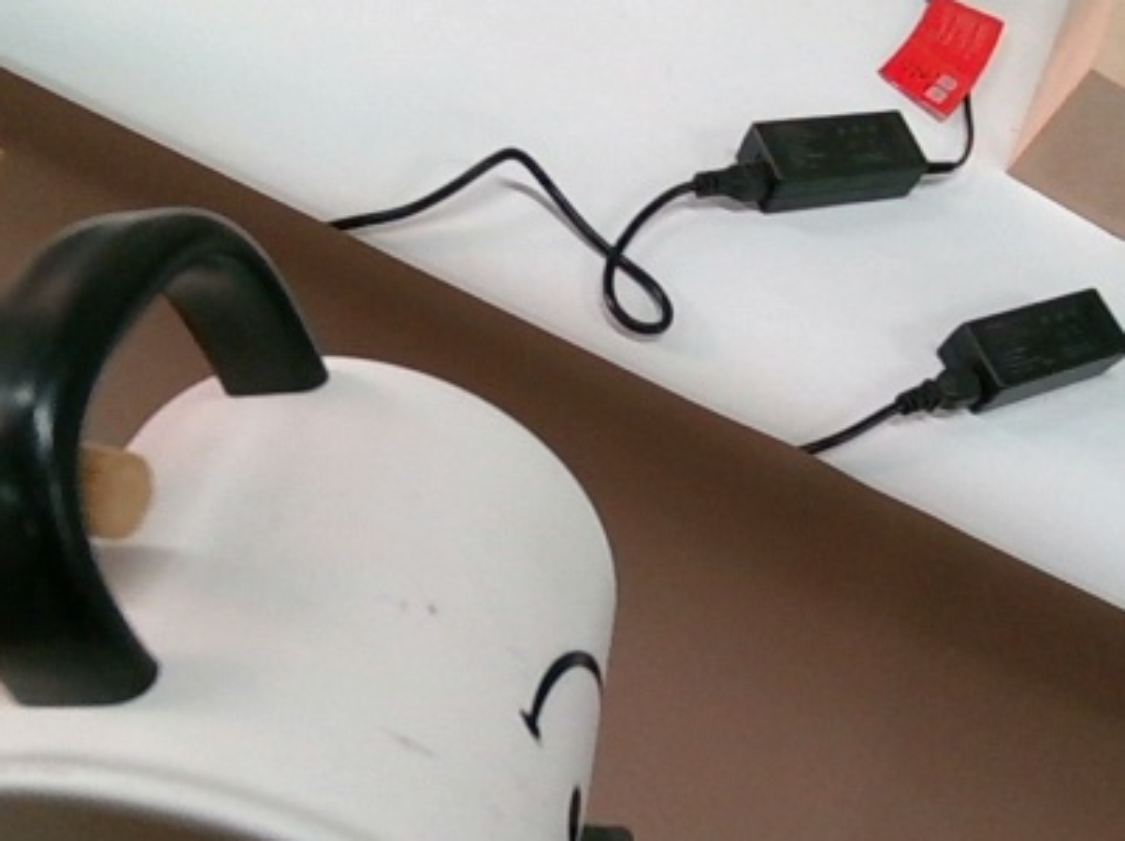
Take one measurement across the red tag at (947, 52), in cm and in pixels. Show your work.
True span ~ 5.2 cm
Edges: (916, 30), (977, 75)
Span in the image = sqrt((977 - 916)**2 + (75 - 30)**2) = 76 px
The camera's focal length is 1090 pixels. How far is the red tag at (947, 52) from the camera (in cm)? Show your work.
Distance from the camera = focal length * true span / span in the image = 1090 * 5.2 / 76 = 74.6 cm
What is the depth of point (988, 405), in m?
0.609
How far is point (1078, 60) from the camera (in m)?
0.679
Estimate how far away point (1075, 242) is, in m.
0.700
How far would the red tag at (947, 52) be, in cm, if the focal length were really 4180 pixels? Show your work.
Distance from the camera = focal length * true span / span in the image = 4180 * 5.2 / 76 = 286.0 cm
